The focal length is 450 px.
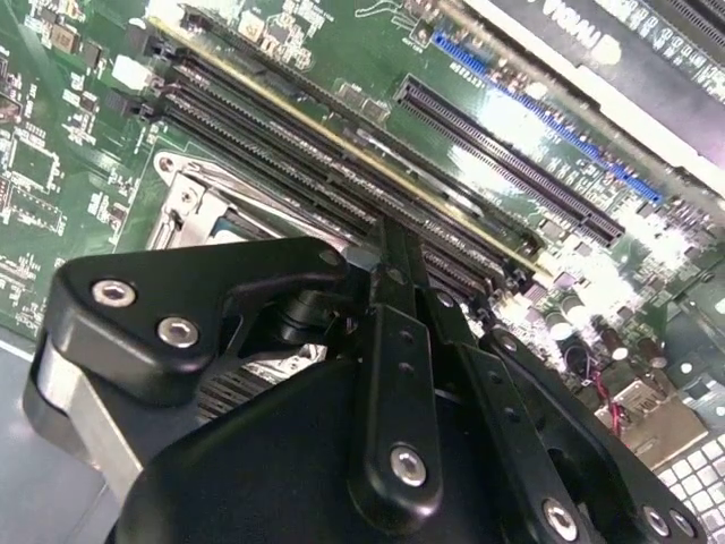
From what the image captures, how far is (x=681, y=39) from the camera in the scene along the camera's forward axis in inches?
5.23

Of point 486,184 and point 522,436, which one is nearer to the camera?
point 522,436

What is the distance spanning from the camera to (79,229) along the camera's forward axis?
0.604ft

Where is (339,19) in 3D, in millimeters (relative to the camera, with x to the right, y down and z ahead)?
(-7, -78, 140)

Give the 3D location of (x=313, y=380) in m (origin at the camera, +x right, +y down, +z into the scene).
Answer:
(-0.009, 0.020, 0.082)

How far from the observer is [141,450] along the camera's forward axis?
65mm

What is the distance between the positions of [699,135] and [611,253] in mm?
97

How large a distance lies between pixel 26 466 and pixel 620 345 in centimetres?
24.3

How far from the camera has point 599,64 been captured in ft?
0.252

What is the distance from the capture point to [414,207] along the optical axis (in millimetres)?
166

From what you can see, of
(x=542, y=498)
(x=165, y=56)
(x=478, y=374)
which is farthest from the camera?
(x=165, y=56)

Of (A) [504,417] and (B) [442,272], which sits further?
(B) [442,272]

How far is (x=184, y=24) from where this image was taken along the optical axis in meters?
0.130

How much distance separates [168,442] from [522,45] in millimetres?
89

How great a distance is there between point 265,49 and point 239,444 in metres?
0.127

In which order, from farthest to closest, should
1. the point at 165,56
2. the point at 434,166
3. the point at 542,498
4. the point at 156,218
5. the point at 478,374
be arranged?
1. the point at 156,218
2. the point at 434,166
3. the point at 165,56
4. the point at 478,374
5. the point at 542,498

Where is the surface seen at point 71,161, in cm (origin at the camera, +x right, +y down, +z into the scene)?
(-11.1, -4.1, 17.0)

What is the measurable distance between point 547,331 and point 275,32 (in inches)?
6.06

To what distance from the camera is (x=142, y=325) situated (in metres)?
0.071

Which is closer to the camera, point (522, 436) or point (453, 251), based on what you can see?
point (522, 436)

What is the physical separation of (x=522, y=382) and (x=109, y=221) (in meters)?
0.166

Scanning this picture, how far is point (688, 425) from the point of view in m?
0.166

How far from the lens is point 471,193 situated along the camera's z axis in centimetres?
16.1
